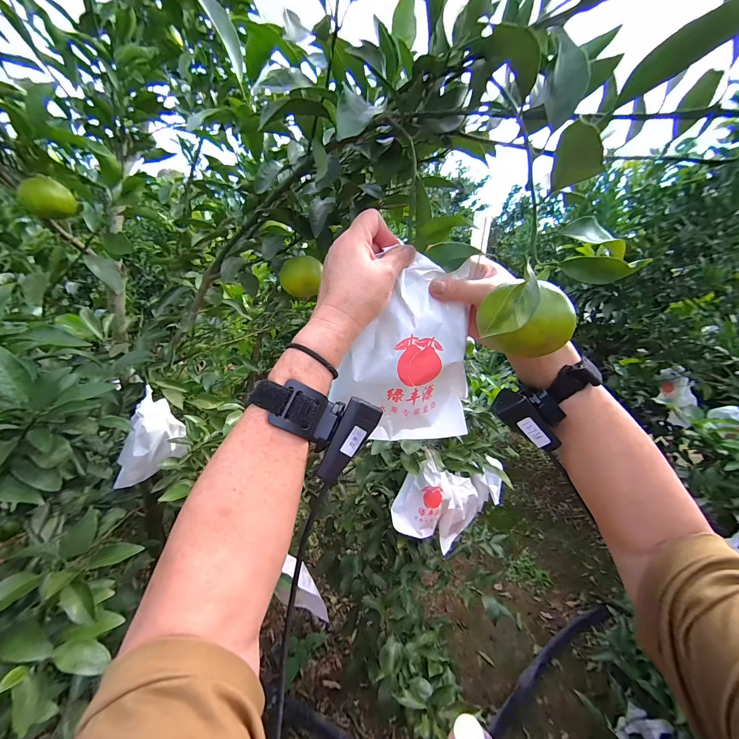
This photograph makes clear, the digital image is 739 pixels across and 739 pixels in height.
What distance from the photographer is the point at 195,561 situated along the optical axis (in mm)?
185

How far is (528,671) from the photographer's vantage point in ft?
3.87

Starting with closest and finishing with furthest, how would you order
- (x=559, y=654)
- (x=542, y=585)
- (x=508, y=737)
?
(x=508, y=737) → (x=559, y=654) → (x=542, y=585)

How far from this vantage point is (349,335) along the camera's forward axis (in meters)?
0.25

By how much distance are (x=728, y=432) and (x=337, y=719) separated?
4.833 feet

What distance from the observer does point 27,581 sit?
0.38m

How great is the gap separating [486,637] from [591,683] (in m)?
0.37

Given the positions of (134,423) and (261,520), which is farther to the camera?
(134,423)

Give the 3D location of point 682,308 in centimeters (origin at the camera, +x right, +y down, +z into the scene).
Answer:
(105.6, -20.5, 106.2)

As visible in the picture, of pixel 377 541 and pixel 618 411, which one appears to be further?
pixel 377 541

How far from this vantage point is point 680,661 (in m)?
0.22

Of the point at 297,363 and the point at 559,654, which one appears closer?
the point at 297,363

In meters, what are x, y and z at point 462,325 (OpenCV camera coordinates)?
(0.091, -0.043, 0.309)

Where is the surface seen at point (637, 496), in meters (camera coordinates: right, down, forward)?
(0.236, 0.112, 0.277)

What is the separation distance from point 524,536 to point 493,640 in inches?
27.50

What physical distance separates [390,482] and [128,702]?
598mm

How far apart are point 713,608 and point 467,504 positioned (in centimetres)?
50.6

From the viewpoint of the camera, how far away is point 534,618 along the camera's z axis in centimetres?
140.6

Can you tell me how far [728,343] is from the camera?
79.6cm

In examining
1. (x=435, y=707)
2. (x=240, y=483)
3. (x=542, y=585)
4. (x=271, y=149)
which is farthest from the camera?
(x=542, y=585)

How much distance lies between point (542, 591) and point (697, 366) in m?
1.21

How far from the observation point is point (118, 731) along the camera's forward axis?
0.453ft

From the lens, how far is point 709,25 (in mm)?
156
